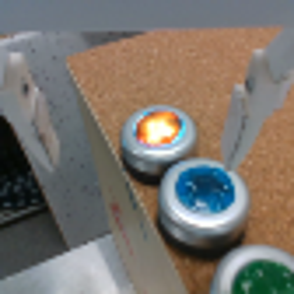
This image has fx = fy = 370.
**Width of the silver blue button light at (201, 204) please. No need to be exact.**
63 millimetres.

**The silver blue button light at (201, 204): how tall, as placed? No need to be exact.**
45 millimetres.

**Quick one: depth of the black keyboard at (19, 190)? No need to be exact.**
1846 millimetres.

